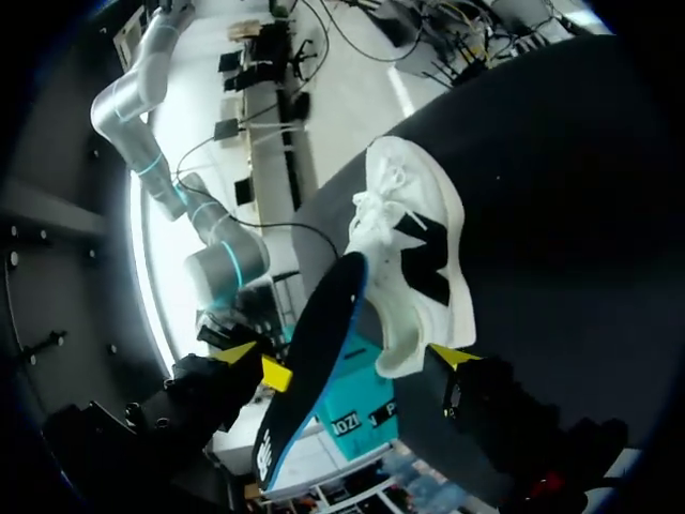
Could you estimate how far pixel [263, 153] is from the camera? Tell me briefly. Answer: 120.1 in, roughly.
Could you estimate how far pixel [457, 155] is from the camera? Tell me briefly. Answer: 8.2 in, roughly.
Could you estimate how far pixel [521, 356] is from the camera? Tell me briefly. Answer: 6.9 in, roughly.
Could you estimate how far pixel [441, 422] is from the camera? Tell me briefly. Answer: 12.3 in, roughly.
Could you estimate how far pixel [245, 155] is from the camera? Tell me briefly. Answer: 113.1 in, roughly.
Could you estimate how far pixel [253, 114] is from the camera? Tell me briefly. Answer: 116.3 in, roughly.
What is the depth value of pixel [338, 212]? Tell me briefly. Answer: 20.2 in, roughly.
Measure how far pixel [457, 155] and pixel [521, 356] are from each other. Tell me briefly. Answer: Around 9.2 in, point to point.
